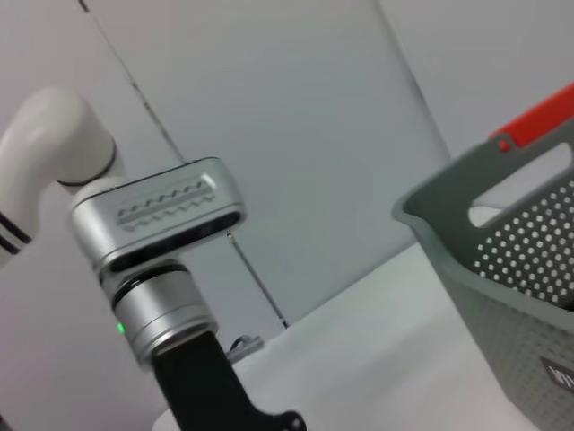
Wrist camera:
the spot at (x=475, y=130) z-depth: 29.6 inches
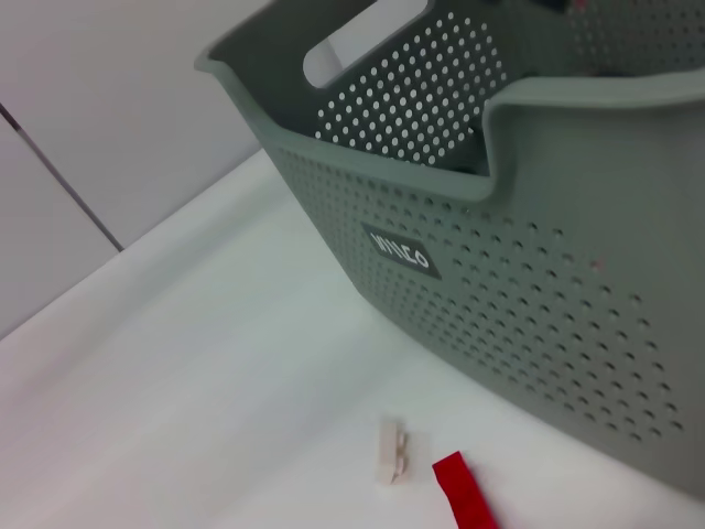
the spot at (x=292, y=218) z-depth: 24.7 inches
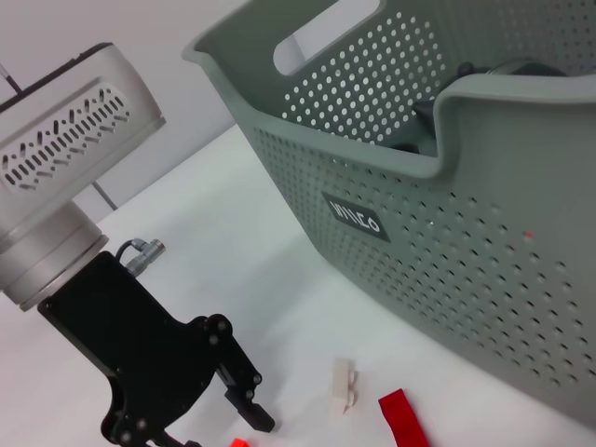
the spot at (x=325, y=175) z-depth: 11.9 inches
